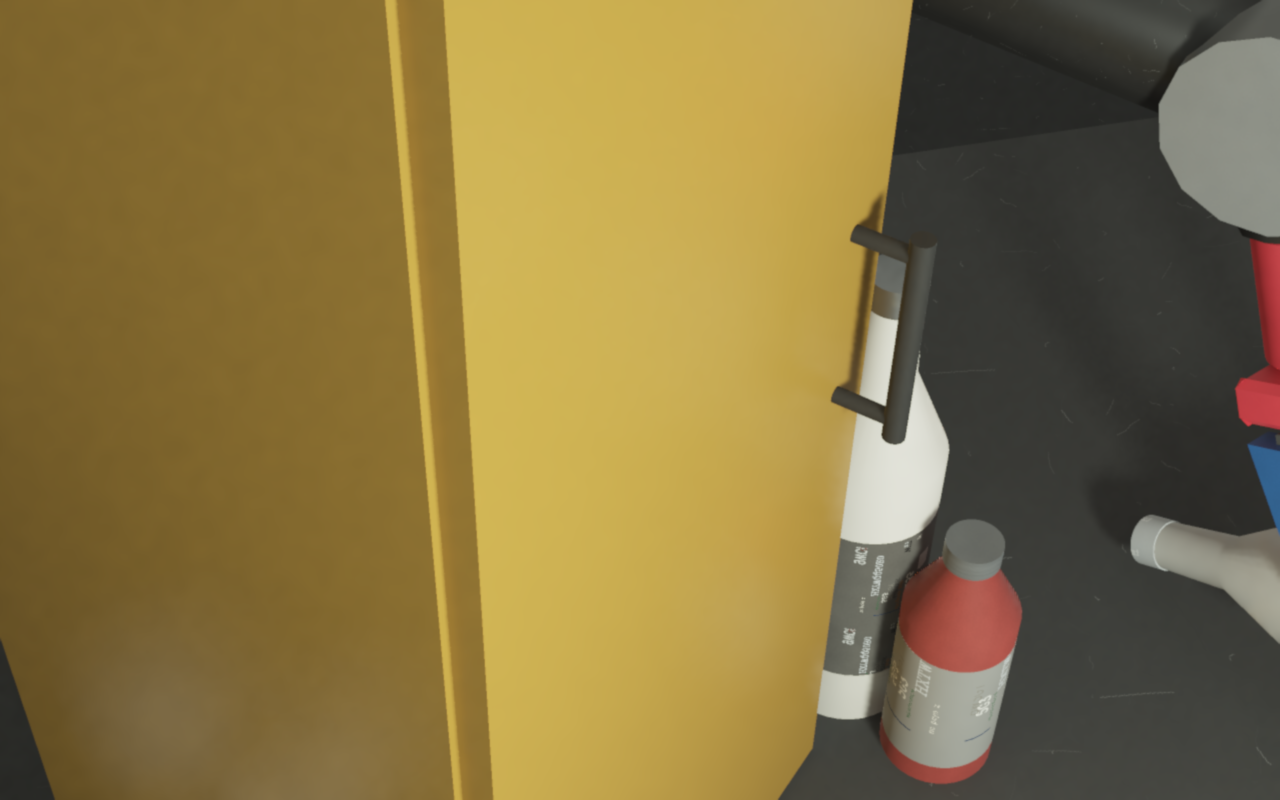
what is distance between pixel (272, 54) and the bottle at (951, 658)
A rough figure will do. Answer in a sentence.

As the crow flies, pixel (272, 54) to the bottle at (951, 658) is 60 centimeters.

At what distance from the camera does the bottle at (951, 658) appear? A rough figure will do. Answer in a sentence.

The distance from the camera to the bottle at (951, 658) is 100 centimeters.

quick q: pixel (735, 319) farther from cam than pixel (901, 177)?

no

